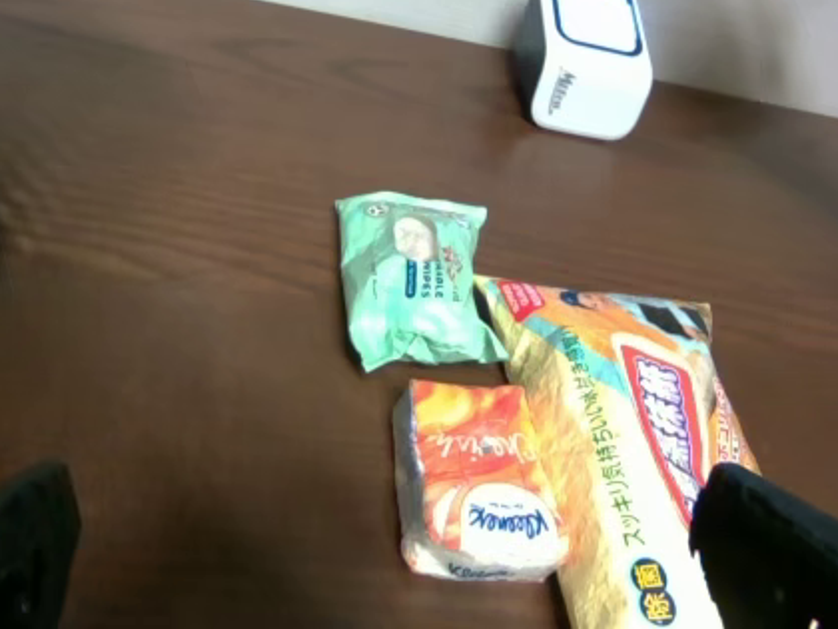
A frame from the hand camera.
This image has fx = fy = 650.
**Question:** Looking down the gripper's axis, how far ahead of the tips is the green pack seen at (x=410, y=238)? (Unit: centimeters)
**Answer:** About 22.1 cm.

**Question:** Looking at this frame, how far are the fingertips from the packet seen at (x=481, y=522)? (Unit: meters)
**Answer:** It's 0.146 m.

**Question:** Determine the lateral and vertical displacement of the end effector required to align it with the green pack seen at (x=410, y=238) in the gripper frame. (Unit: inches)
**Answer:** You'd move 0.6 in to the right and 2.1 in down.

